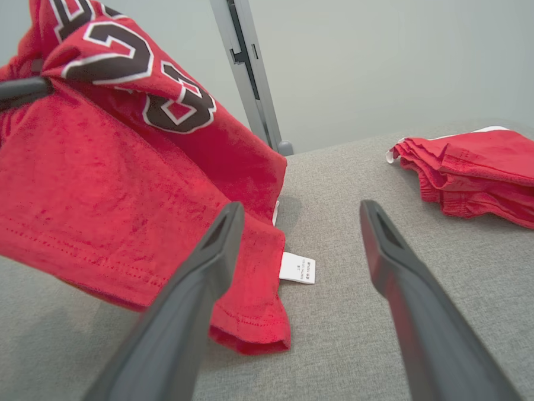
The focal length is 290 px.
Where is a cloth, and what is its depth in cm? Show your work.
Position in the image: (108, 167)
Opposite edges: (91, 293), (185, 72)
Size in the image = √((185 - 91)² + (293 - 72)²) = 240 px
Real size ≈ 15.1 cm
Distance = focal length · real size / size in the image = 290 · 15.1 / 240 = 18.2 cm
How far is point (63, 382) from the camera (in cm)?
22.3
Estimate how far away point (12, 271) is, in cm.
35.8
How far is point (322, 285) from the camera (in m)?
0.25
